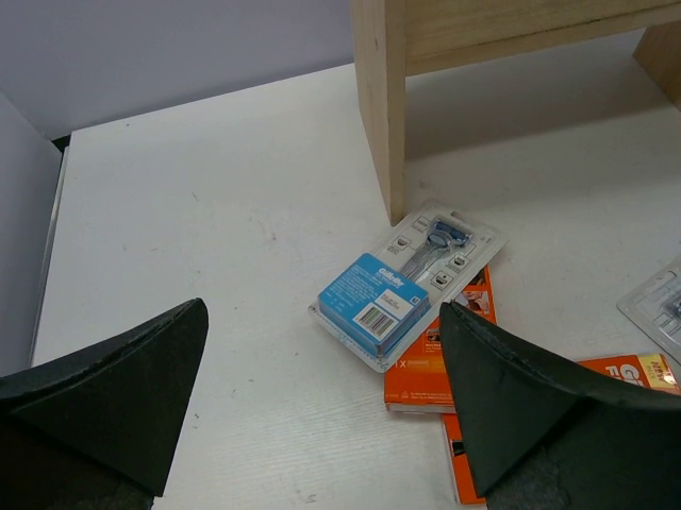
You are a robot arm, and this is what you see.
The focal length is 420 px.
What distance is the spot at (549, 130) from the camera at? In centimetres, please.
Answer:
52.3
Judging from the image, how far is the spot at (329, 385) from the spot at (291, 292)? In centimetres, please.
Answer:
11.0
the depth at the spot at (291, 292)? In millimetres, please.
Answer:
459
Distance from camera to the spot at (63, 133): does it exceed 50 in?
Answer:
Nope
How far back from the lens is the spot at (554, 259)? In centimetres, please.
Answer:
43.8
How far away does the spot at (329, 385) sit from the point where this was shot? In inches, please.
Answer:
15.9
